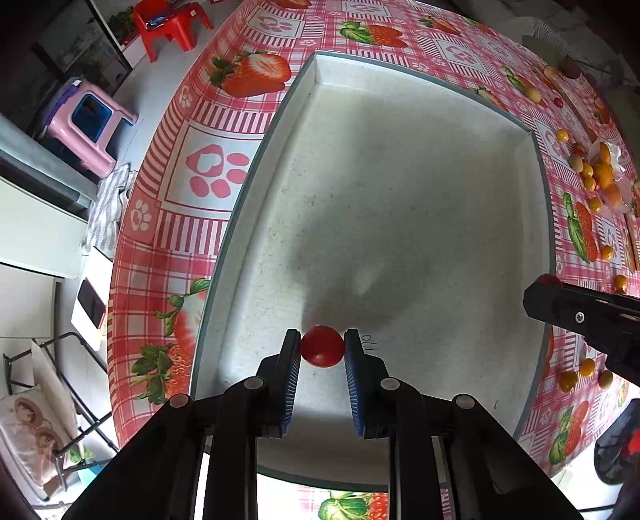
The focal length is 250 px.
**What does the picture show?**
A black gripper holds a small red tomato over a white tray on a table with a strawberry-patterned cloth.

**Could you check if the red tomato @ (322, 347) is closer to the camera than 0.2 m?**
Yes

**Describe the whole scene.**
A large white tray with a dark rim sits on a table covered by a red and white strawberry-print cloth, with a red tomato at the tips of a black gripper. Small yellow and orange fruits are scattered on the cloth to the right of the tray. Pink and red plastic stools and a chair with a cushion stand on the floor to the left.

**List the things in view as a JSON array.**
["white tray", "red cherry tomato", "black gripper jaws", "red and white tablecloth with strawberry print", "small yellow-orange fruits", "pink stool", "red stool", "chair with a cushion"]

